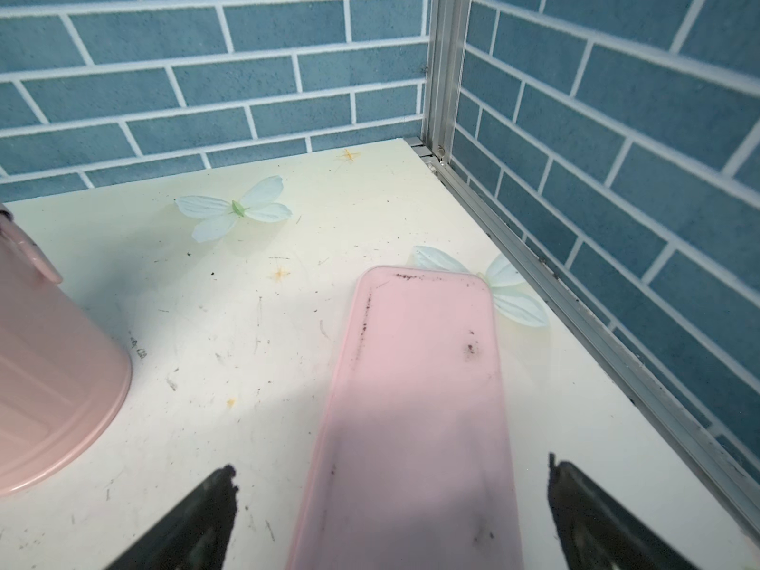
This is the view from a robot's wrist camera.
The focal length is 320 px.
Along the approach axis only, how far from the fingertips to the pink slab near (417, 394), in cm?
Roughly 6.3 centimeters.
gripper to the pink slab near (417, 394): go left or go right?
Right, as far as I can tell.
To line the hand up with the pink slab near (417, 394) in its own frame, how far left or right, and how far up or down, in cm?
Shift 1.6 centimeters to the right and 2.8 centimeters down.
